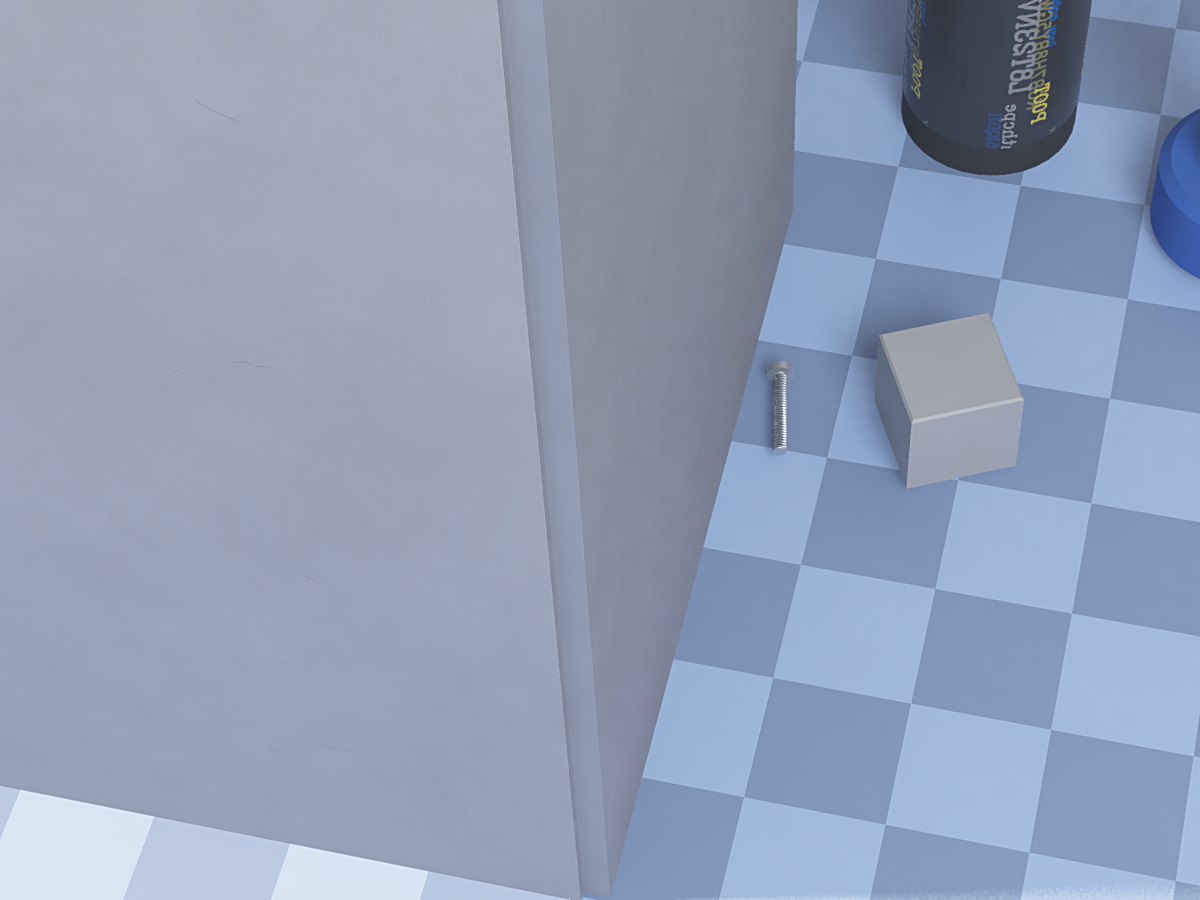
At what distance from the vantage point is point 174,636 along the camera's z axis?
0.84 metres

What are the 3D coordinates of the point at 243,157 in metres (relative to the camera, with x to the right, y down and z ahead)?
(-0.080, -0.066, 0.659)

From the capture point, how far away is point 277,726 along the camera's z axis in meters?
0.87

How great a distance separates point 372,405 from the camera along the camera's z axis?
72.6 cm

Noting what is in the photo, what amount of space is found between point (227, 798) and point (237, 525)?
0.527 feet

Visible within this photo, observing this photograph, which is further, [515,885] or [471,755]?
[515,885]

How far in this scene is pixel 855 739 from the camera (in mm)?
948

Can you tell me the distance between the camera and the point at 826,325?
105.0 centimetres

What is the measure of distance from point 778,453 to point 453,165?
0.39m

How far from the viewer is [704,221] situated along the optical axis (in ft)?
2.86

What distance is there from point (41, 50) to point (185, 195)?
0.05 metres

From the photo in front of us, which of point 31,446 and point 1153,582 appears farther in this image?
point 1153,582

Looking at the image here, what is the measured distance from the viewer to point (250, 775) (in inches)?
35.51

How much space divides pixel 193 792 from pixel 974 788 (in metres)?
0.25

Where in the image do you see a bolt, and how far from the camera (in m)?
[780,381], 1.027 m

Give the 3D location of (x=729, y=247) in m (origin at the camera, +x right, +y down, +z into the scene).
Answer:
(0.041, -0.065, 0.934)

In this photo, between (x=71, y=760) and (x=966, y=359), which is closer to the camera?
(x=71, y=760)

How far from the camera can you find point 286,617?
81.9 cm
